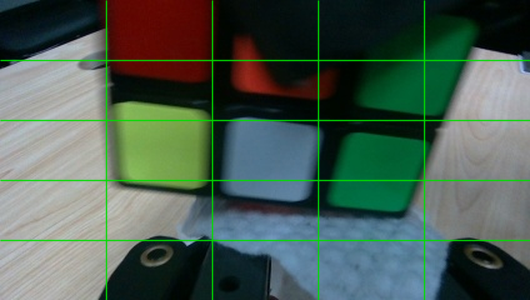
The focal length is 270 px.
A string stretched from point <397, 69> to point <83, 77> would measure 0.346m.
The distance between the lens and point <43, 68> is 0.316m.
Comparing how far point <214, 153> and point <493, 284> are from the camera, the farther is point <493, 284>.
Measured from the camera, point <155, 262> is 0.075m away.
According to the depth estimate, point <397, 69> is 0.033m from the camera.
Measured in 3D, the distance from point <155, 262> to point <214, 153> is 0.054m.
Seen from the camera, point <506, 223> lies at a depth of 0.157m.
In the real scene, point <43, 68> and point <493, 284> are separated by 0.423m, point to point.
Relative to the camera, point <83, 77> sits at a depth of 0.295m.
